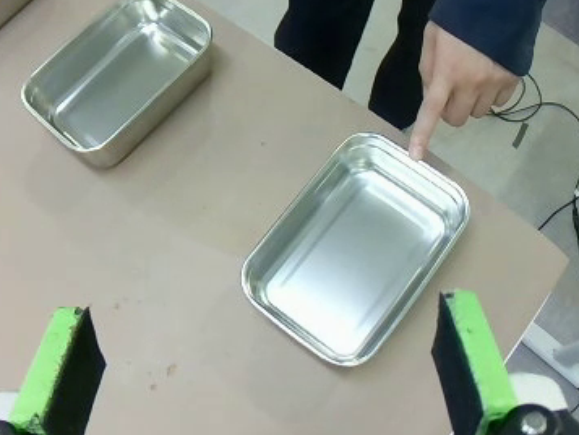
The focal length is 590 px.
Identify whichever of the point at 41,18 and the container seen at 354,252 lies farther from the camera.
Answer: Looks like the point at 41,18.
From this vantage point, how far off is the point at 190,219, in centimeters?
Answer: Looks like 54.3 cm.
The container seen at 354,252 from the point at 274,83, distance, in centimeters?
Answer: Best guess: 19.5 cm.
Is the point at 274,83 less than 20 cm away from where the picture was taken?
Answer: no
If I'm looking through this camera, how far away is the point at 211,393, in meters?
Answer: The point at 211,393 sits about 0.485 m away.
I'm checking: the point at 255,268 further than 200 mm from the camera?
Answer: yes
